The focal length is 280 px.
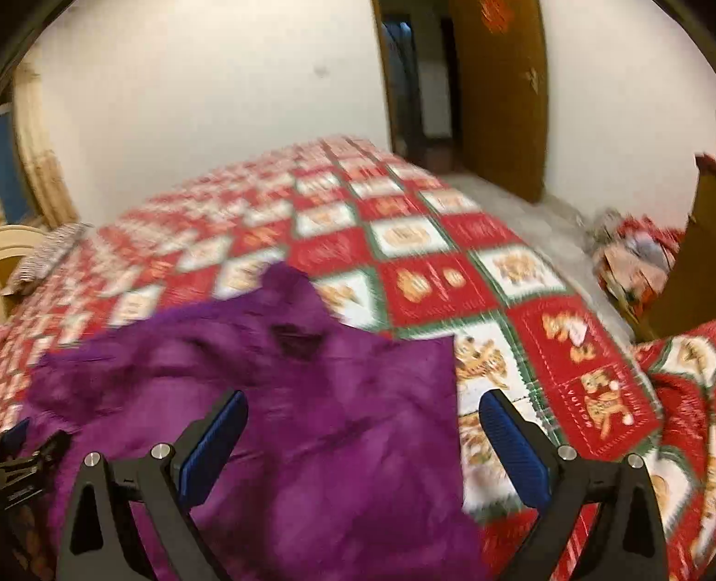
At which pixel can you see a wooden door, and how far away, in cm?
[498,93], 156.3 cm

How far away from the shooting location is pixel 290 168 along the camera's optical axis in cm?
69.4

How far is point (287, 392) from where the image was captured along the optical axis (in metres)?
0.175

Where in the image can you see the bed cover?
(452,277)

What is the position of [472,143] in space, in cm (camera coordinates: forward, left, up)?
(214.6, -101.2, 133.7)

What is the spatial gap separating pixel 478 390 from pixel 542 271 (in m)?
0.165

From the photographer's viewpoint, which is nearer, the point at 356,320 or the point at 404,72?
the point at 356,320

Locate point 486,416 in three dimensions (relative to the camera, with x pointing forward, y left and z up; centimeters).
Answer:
(9.6, -5.1, -4.9)

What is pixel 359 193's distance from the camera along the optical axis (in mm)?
455

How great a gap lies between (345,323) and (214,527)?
0.180 metres

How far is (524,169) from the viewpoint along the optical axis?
5.483ft

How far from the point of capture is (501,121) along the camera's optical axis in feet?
5.536

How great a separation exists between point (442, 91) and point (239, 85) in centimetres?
281.9

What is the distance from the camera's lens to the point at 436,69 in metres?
2.821

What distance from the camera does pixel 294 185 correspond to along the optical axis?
564 millimetres

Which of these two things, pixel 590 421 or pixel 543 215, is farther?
pixel 543 215

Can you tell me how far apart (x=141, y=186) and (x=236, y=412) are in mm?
2364

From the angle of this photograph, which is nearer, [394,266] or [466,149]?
[394,266]

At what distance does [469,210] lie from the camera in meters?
0.372
